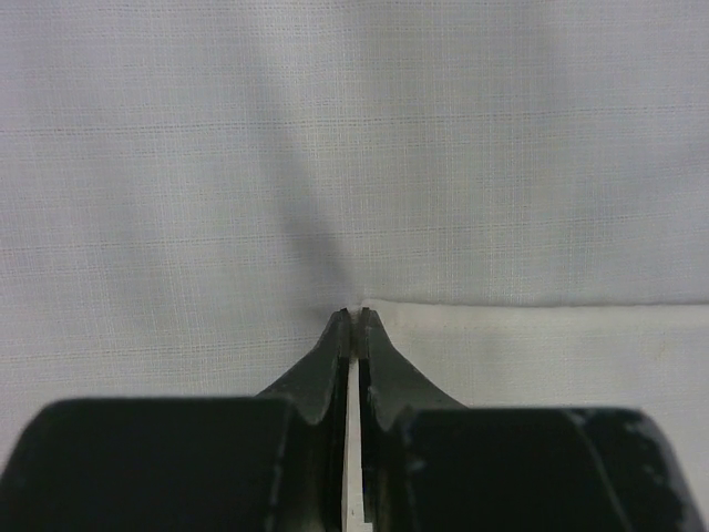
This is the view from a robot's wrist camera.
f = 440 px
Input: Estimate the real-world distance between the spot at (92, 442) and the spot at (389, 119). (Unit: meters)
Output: 0.131 m
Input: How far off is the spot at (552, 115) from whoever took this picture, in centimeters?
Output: 14.6 cm
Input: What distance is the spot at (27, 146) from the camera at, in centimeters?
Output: 13.8 cm
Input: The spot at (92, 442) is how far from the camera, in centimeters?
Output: 3.2 cm
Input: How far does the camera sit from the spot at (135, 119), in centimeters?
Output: 13.9 cm
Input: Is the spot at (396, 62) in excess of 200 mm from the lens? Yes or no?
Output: no
